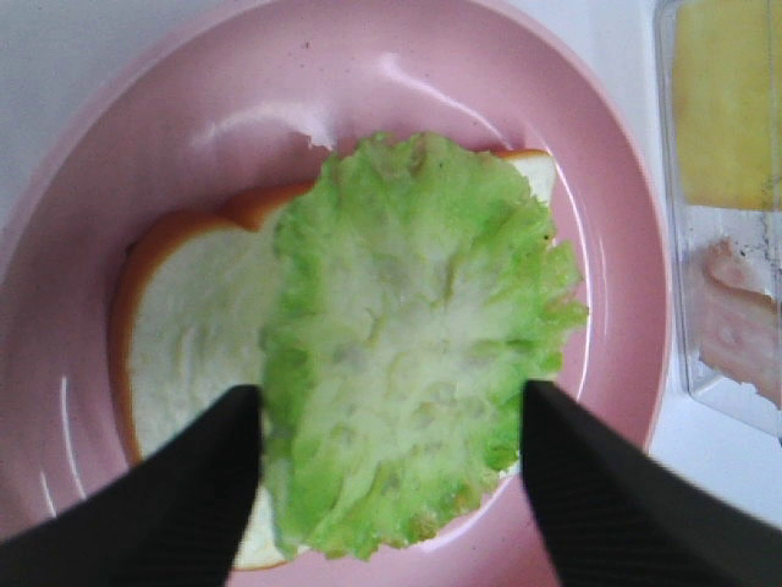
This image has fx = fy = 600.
[INFO] up/down move to align with the bread @ column 185, row 344 (tool frame): Up by 0.3 inches
[INFO] the lettuce @ column 416, row 355 distance (gripper tips): 1.8 inches
[INFO] left or right the bread @ column 185, row 344: Left
[INFO] the bread @ column 185, row 344 distance to camera: 5.4 inches
